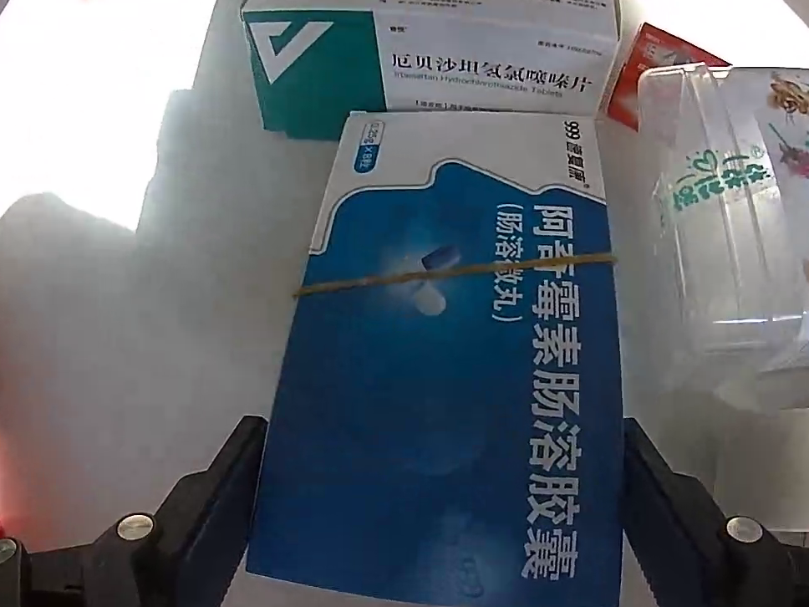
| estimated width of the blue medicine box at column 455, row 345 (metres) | 0.071 |
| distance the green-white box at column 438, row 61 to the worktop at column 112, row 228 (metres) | 0.126 |
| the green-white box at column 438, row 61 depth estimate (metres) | 0.134 |
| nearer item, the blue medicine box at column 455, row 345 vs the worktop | blue medicine box |
